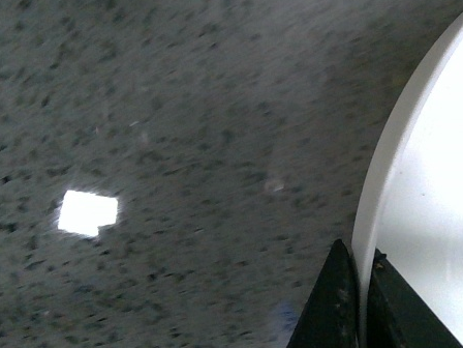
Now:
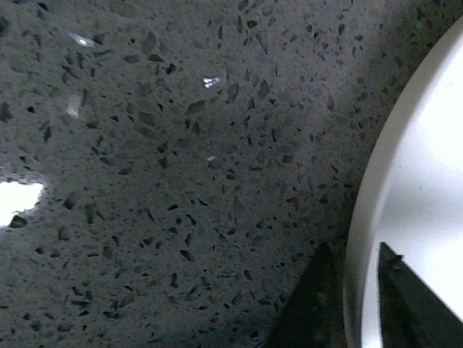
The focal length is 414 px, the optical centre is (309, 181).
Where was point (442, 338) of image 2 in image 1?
on the gripper
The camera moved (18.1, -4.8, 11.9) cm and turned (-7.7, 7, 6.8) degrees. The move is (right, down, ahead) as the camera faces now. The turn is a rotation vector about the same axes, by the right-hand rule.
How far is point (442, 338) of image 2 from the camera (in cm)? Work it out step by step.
Same point in image 1: it moves with the camera, so can't triangulate
Depth: about 6.8 cm
